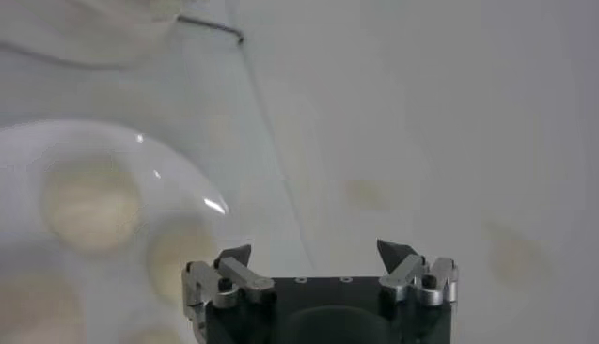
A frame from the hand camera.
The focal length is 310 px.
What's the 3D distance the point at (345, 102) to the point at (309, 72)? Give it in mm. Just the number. 92
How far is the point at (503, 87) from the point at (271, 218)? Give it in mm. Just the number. 425
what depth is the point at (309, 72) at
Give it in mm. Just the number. 588
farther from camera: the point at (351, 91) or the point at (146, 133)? point at (351, 91)
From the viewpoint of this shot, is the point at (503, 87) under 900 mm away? Yep.
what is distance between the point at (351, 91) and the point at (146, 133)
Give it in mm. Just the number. 345
